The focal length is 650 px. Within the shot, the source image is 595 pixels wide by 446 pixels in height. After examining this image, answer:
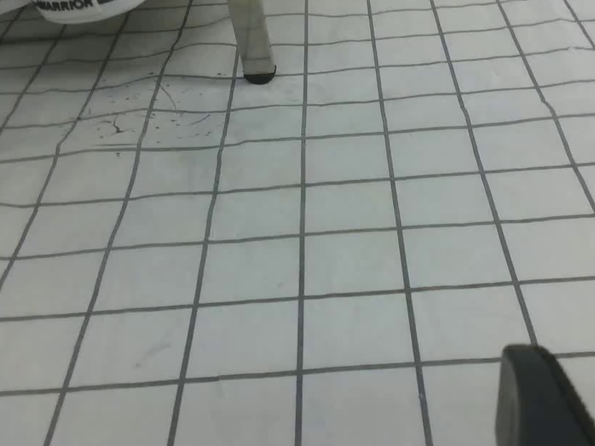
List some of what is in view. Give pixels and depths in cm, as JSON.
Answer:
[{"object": "shelf leg", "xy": [249, 33], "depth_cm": 42.0}]

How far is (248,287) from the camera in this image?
303mm

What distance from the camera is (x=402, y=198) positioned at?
1.110ft

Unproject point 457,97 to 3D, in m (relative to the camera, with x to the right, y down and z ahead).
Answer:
(0.100, -0.079, 0.405)

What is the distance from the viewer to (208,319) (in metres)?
0.292

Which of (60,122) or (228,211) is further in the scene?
(60,122)

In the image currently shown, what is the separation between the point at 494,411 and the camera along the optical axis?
24.5cm

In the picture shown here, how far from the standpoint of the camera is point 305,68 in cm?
44.5

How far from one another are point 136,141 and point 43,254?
0.315 ft

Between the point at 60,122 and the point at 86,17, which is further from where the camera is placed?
the point at 60,122

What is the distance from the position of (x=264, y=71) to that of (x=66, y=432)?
263mm

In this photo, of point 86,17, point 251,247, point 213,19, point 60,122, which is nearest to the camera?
point 251,247

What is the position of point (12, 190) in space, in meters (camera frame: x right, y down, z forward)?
(-0.159, -0.018, 0.378)

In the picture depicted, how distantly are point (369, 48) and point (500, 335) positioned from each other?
0.841ft

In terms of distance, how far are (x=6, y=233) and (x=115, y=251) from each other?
0.065 meters

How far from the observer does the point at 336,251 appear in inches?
12.39

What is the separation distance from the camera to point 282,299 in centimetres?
29.6

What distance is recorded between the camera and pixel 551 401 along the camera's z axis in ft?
0.281
